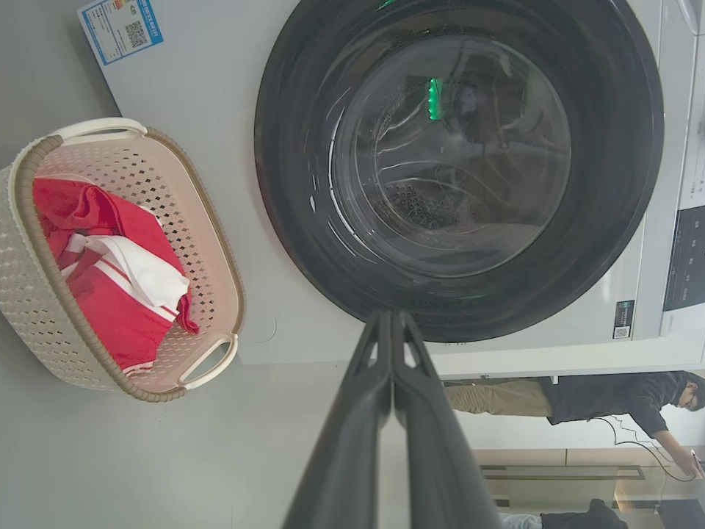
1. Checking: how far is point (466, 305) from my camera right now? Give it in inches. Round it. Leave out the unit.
18
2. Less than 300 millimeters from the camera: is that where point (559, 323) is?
no
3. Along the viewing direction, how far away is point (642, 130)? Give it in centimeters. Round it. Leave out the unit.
33
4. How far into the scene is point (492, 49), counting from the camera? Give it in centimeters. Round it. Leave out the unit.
36
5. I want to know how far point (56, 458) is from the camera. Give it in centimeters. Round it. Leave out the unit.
40
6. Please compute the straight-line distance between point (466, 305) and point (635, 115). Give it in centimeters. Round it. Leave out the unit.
27
